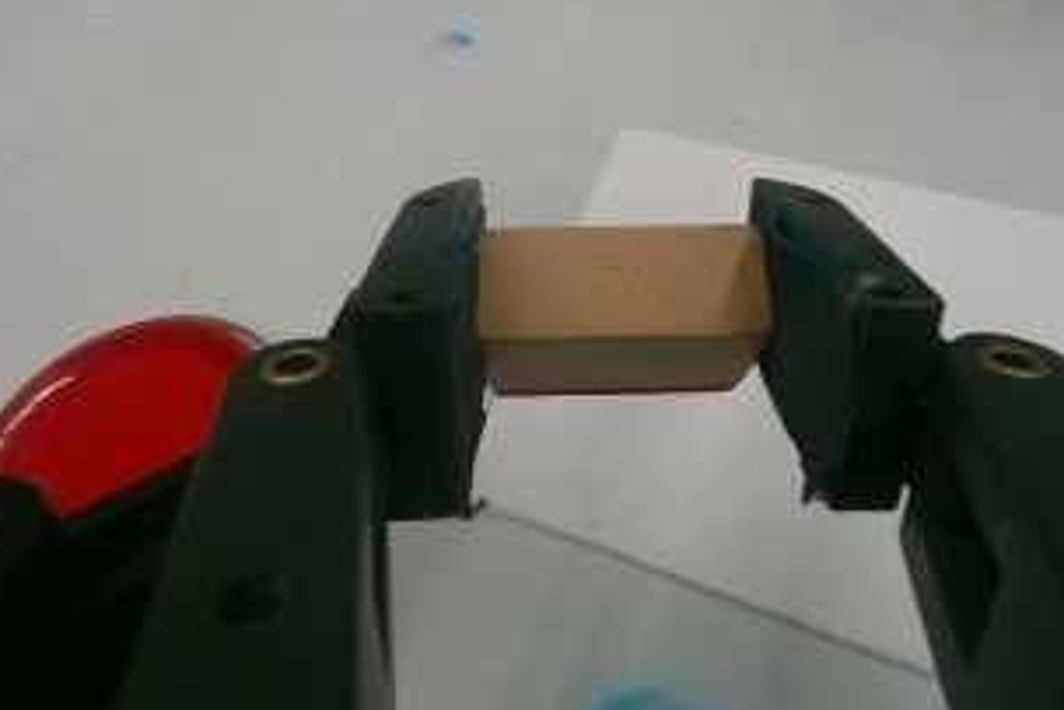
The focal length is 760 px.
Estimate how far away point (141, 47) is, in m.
0.25
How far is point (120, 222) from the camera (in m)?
0.22
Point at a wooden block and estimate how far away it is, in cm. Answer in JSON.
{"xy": [624, 309], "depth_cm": 8.5}
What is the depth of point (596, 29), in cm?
22.8
